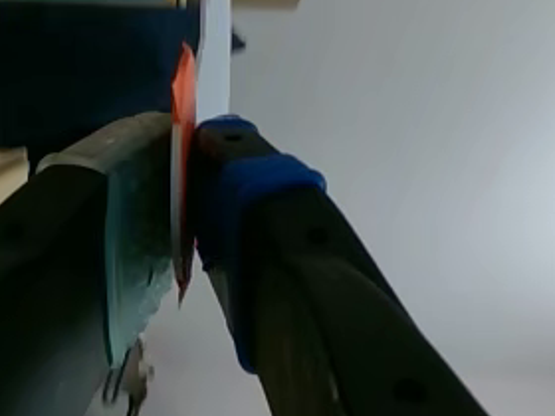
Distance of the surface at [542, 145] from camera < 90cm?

no

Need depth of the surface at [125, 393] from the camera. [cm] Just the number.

255.3

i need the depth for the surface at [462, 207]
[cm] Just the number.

169.5

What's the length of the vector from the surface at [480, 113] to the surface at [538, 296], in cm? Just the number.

80.2

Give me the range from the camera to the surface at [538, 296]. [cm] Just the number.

204.4

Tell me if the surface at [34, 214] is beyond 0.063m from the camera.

yes

